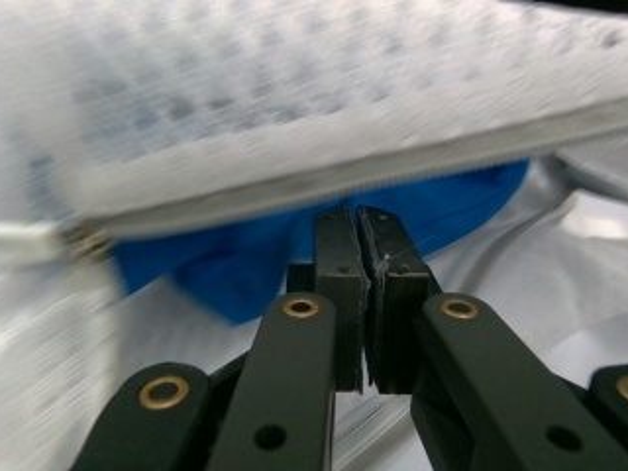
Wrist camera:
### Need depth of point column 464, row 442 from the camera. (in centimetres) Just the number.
6

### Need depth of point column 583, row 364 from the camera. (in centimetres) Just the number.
16

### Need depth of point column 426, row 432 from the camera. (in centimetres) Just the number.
7

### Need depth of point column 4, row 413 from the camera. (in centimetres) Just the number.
10

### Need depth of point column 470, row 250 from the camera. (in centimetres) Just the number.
18

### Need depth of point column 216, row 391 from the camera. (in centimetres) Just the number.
6

